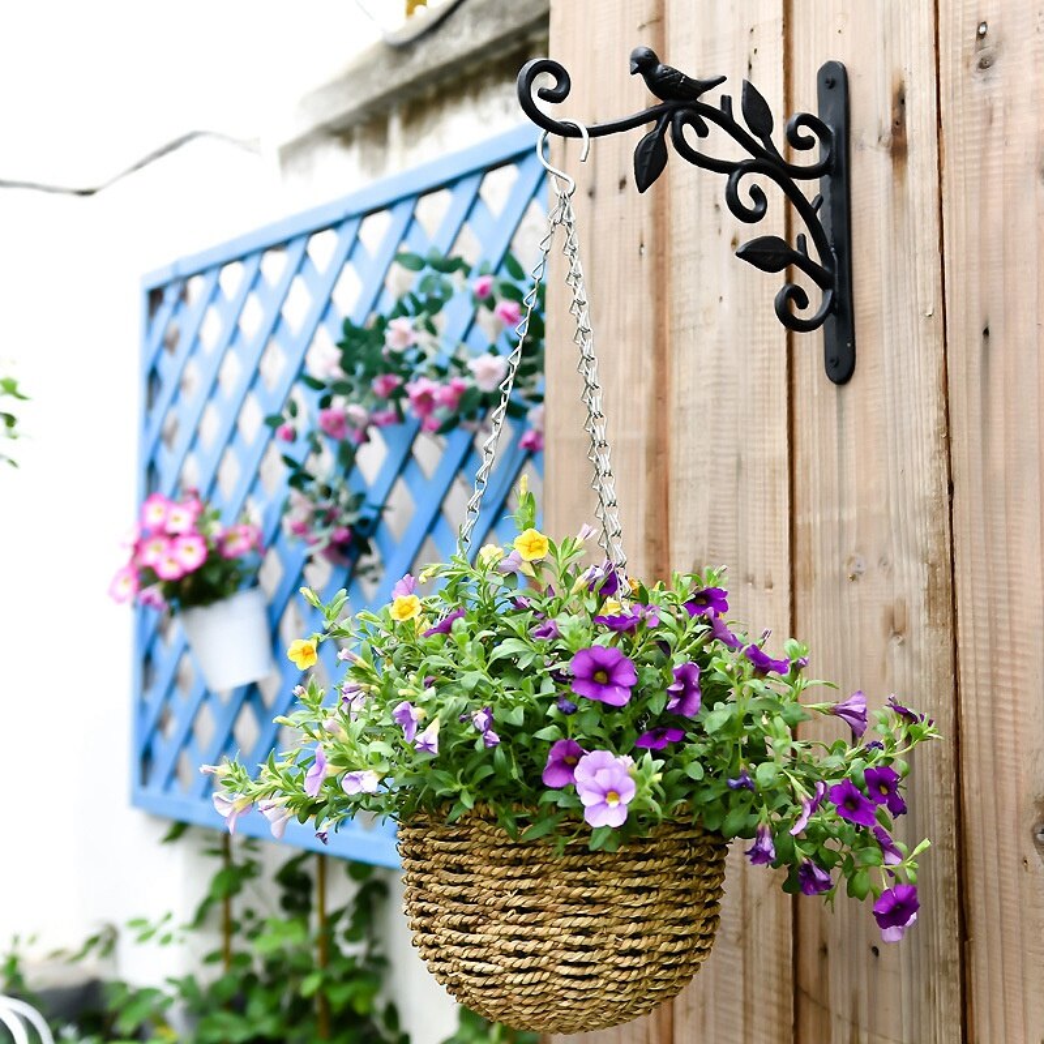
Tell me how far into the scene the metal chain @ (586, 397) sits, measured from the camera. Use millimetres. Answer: Approx. 1437mm
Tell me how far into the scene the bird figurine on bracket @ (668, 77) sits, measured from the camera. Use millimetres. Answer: Approx. 1322mm
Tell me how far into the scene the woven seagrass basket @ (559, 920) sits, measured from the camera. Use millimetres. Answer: Approx. 1238mm
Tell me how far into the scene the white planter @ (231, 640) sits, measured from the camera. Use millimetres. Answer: Approx. 2626mm
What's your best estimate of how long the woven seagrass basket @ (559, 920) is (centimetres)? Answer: Approx. 20.7cm
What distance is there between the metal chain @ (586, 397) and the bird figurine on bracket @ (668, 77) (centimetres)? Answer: Approx. 25.2cm
